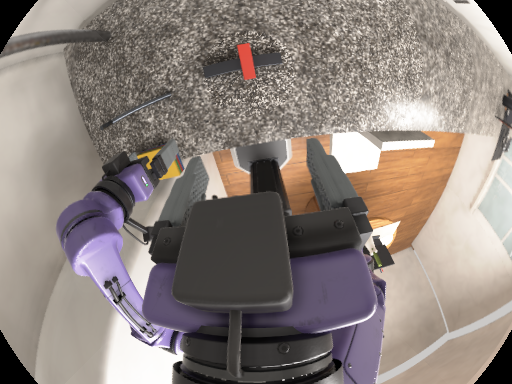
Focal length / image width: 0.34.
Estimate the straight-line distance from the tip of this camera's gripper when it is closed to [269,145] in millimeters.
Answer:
1199

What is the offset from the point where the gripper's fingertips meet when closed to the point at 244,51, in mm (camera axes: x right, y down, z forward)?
(-26, -307, 169)

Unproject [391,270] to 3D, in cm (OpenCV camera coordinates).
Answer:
(327.7, 189.8, 303.8)

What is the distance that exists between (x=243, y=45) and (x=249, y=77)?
0.087 meters

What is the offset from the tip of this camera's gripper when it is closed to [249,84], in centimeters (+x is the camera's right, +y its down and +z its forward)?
(-1.8, -29.1, 30.0)

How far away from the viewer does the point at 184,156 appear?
597 mm

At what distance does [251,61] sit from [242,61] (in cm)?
2.2

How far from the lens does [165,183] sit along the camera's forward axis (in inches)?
30.08

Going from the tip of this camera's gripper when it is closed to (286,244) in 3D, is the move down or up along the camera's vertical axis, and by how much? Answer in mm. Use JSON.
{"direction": "down", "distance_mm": 43}

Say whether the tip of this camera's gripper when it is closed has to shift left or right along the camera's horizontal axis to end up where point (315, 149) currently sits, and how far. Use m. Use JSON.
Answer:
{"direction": "right", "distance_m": 0.047}

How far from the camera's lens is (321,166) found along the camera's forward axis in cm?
11.1

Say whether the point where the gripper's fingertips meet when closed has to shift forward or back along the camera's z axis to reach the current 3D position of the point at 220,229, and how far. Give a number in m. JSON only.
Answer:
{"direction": "back", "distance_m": 0.107}

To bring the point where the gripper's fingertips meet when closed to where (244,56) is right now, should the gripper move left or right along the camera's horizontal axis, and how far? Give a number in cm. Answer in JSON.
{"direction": "left", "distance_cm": 2.6}

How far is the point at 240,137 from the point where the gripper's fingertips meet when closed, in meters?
0.439

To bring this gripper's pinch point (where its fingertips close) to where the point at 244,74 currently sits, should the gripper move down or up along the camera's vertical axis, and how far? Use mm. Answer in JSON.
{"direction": "up", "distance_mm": 259}

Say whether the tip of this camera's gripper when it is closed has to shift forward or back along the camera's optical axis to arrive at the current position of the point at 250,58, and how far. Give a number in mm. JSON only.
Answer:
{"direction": "forward", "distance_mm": 181}

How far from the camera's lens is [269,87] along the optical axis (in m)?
0.462

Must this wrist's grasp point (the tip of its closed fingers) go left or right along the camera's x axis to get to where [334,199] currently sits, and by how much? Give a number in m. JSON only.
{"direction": "right", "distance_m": 0.045}

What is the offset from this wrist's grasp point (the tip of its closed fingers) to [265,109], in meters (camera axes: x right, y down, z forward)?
(0.031, -0.229, 0.352)

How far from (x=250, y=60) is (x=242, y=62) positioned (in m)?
0.020
